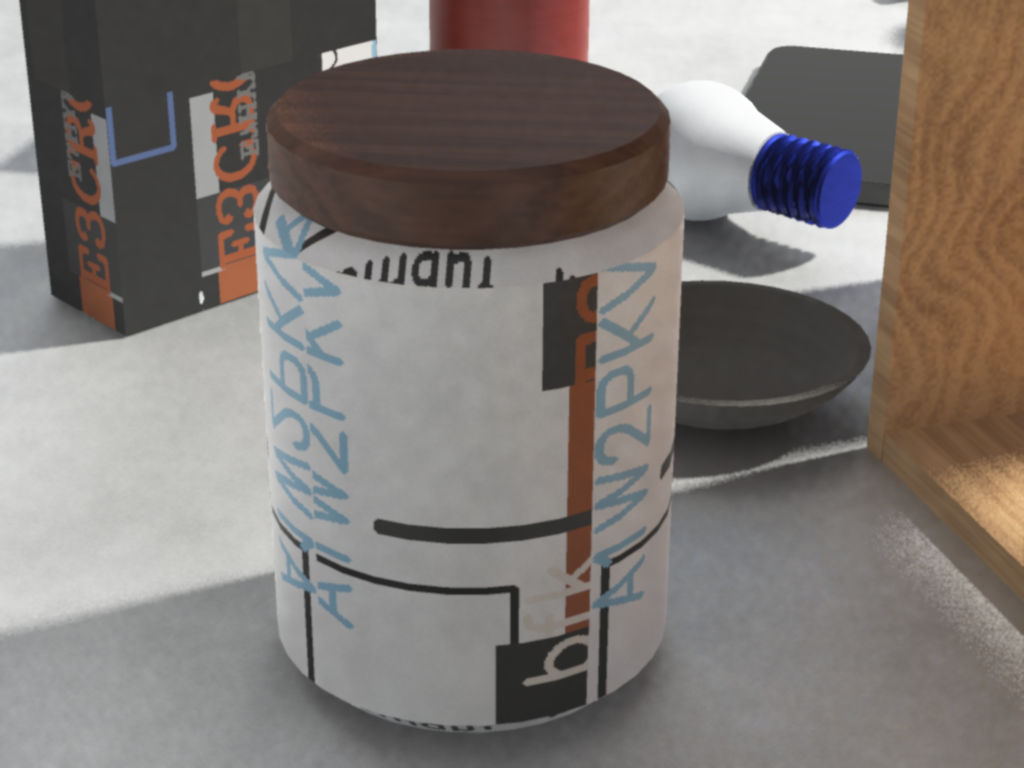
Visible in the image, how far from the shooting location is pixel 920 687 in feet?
1.35

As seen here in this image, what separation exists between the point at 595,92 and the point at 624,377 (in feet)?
0.19

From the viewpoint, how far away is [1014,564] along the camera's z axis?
442 millimetres

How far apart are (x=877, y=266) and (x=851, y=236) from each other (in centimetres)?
2.5

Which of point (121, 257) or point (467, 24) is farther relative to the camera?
point (467, 24)

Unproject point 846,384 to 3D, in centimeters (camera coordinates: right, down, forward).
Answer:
(8.5, 0.0, 50.2)

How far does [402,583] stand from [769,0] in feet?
1.88

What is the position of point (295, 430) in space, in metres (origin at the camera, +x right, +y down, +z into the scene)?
(-0.042, 0.009, 0.377)

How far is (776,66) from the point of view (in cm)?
77.3

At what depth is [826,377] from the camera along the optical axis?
0.53m

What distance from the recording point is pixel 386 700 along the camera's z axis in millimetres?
389

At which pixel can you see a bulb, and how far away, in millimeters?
[752,161], 614 millimeters

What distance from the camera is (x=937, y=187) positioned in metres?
0.47

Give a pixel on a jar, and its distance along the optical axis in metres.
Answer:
(470, 381), 0.354 metres

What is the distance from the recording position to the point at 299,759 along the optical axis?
38.8cm

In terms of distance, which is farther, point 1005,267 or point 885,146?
point 885,146

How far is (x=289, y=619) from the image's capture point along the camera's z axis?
40.4 cm

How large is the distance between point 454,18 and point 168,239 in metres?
0.19

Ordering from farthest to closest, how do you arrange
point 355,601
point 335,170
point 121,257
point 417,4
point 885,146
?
point 417,4 > point 885,146 > point 121,257 > point 355,601 > point 335,170
